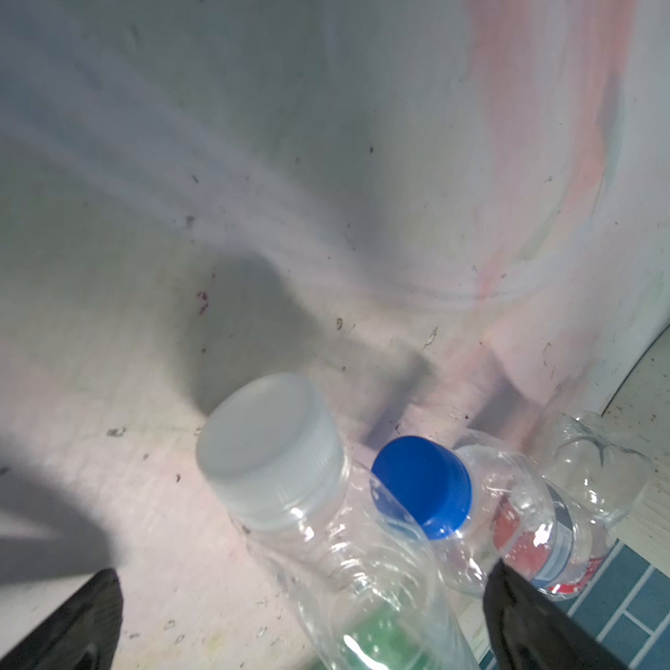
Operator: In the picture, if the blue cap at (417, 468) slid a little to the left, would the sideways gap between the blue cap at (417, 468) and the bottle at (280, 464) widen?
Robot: No.
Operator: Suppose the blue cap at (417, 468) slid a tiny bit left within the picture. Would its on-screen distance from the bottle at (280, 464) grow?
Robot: No.
